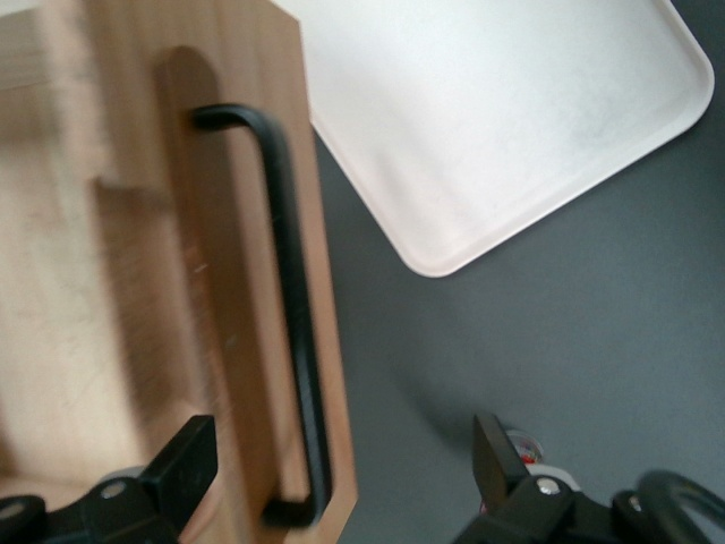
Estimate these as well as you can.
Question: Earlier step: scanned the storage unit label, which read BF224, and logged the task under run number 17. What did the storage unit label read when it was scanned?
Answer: The storage unit label read BF224.

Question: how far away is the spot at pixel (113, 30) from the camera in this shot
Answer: ~5.4 inches.

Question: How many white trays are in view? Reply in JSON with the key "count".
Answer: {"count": 1}

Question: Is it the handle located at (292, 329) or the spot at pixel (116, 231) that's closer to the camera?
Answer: The spot at pixel (116, 231).

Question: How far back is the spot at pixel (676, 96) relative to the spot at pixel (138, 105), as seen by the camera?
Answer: ~6.8 inches.

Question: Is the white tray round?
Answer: No, it has straight sides and rounded corners.

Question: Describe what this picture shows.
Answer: A wooden drawer or door with a black bar handle is next to a white tray on a dark grey surface, with black gripper parts at the bottom edge.

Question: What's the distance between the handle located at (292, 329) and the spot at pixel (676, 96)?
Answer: ~13.1 inches.

